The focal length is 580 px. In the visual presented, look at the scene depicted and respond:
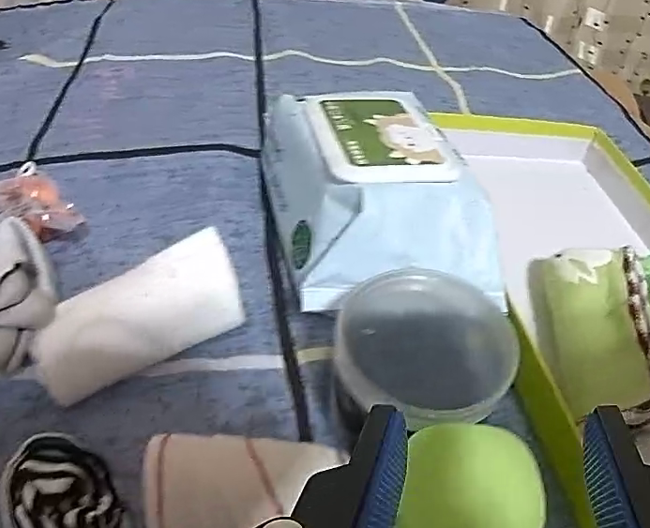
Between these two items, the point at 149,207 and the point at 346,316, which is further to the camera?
the point at 149,207

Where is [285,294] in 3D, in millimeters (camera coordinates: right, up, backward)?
(-20, -16, -296)

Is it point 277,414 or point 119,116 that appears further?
point 119,116

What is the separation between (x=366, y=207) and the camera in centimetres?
24.9

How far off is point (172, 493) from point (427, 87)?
1.304 ft

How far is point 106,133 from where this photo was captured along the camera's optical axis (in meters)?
0.380

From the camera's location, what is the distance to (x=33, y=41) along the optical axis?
479mm

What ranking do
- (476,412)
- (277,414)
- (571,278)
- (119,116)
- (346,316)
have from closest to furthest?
(476,412) → (346,316) → (277,414) → (571,278) → (119,116)

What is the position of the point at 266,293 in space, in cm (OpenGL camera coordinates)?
(-3.0, -1.5, -29.5)

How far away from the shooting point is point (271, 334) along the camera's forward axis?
0.909 feet

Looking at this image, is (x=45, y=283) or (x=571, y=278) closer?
(x=45, y=283)

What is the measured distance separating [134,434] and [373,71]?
368mm

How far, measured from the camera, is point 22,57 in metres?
0.455

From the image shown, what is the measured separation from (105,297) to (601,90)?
49.0 cm

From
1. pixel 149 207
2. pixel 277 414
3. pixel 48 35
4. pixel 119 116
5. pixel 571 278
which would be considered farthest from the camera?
pixel 48 35

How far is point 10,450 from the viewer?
21.8 cm

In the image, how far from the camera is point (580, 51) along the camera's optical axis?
0.792m

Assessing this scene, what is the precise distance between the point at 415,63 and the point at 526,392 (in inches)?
14.22

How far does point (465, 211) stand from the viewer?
0.263 metres

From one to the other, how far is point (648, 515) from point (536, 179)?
1.162 ft

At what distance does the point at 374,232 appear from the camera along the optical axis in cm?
25.0

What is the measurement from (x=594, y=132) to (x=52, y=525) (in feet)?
1.417

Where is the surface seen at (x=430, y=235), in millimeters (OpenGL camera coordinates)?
(47, 13, -257)
